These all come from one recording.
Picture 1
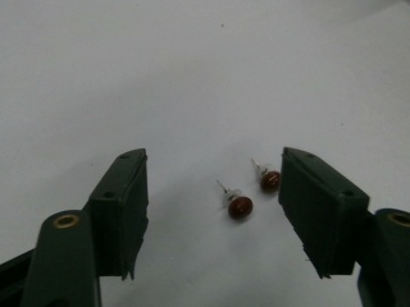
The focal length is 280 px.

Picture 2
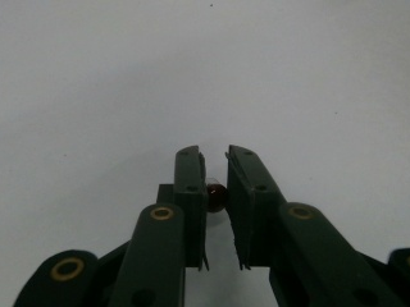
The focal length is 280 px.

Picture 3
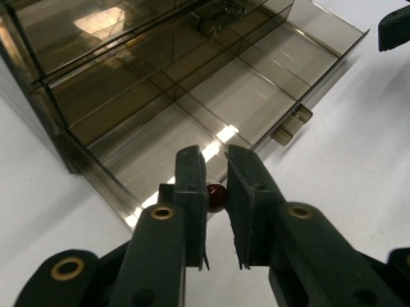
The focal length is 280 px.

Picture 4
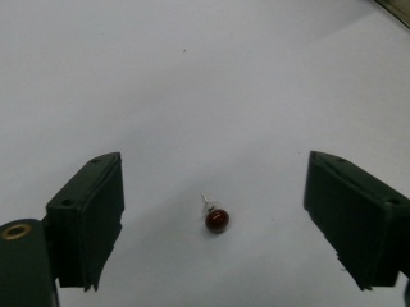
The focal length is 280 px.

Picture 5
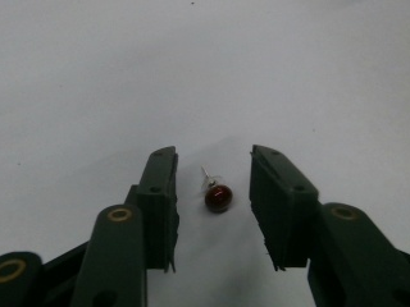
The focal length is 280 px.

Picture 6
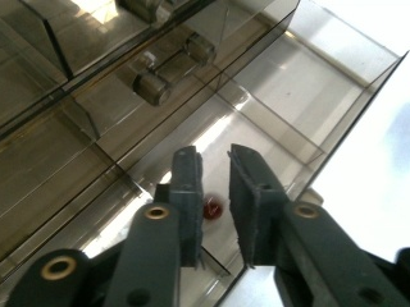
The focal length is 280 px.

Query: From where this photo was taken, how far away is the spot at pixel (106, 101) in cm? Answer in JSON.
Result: {"answer_cm": 8.9}
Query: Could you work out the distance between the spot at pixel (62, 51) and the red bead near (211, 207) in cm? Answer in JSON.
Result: {"answer_cm": 8.5}
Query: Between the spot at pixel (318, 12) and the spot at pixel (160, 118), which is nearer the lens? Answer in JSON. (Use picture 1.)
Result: {"answer": "spot at pixel (160, 118)"}
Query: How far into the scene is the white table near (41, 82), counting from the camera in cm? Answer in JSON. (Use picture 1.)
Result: {"answer_cm": 15.2}
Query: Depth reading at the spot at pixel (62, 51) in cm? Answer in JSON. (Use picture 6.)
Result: {"answer_cm": 6.2}
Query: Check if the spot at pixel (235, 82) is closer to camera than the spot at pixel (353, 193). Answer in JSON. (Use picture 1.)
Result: {"answer": false}
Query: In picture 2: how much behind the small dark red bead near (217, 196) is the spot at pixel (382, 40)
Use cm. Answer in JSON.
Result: {"answer_cm": 7.5}
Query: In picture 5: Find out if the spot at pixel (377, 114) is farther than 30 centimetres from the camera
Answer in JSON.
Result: {"answer": false}
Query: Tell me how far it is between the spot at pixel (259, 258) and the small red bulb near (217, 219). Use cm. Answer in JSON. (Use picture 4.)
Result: {"answer_cm": 2.7}
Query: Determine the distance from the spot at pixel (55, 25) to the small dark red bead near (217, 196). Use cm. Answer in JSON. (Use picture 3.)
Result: {"answer_cm": 8.0}
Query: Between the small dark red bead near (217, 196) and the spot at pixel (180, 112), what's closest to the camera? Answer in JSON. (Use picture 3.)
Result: {"answer": "small dark red bead near (217, 196)"}
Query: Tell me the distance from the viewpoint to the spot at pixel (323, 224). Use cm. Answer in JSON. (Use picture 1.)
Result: {"answer_cm": 7.6}
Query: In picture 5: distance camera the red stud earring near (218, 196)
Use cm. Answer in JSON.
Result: {"answer_cm": 11.1}
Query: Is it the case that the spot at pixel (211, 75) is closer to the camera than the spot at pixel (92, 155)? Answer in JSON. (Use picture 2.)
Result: {"answer": false}
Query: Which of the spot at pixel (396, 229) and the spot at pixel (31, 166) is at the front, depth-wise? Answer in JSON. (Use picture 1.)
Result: {"answer": "spot at pixel (396, 229)"}
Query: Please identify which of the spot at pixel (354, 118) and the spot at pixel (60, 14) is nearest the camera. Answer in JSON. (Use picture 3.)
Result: {"answer": "spot at pixel (60, 14)"}
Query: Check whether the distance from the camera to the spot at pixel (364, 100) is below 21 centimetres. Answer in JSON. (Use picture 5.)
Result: {"answer": true}
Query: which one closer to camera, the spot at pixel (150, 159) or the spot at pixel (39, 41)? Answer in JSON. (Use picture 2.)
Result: {"answer": "spot at pixel (150, 159)"}
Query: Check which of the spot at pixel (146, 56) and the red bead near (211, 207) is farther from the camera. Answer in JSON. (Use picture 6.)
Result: {"answer": "red bead near (211, 207)"}
